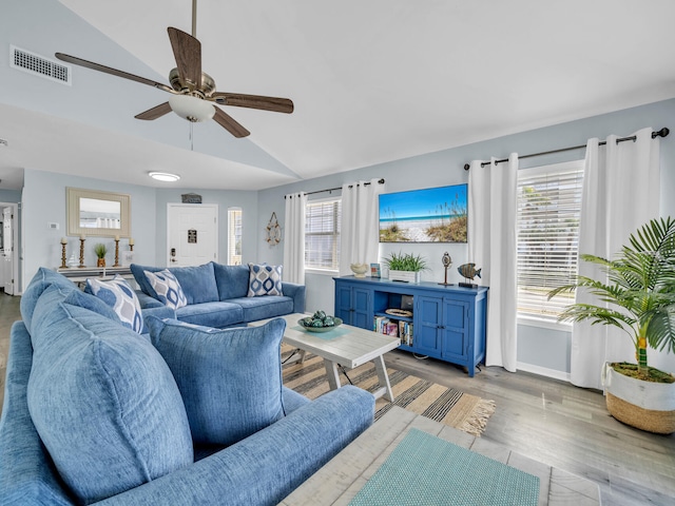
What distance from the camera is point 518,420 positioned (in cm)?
214

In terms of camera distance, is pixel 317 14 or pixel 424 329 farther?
pixel 424 329

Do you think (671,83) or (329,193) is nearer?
(671,83)

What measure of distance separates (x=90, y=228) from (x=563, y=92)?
6.70 meters

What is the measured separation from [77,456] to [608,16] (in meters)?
3.05

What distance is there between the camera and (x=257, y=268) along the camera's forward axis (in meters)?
4.26

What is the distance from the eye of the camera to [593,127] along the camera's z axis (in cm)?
263

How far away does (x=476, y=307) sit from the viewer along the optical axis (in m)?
2.86

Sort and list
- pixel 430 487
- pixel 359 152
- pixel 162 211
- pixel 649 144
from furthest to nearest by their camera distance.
pixel 162 211 → pixel 359 152 → pixel 649 144 → pixel 430 487

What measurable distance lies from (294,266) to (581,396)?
3.93 m

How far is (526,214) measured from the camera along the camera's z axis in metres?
2.97

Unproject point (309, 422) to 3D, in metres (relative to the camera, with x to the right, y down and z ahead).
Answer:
(-0.08, 0.50, 0.90)

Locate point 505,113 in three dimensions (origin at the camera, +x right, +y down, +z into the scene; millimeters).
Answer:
(1540, -1279, 2785)

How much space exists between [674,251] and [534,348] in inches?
52.0

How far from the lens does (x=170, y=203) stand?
586 centimetres

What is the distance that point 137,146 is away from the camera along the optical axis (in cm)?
355

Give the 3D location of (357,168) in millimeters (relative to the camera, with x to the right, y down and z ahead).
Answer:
(282, -1227, 4398)

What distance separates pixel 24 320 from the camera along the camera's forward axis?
4.70ft

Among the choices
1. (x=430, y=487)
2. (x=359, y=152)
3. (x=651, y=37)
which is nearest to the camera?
(x=430, y=487)

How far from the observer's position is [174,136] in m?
3.63

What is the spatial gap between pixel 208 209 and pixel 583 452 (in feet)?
20.2

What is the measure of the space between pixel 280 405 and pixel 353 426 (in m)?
0.26

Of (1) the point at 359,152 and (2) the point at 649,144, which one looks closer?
(2) the point at 649,144
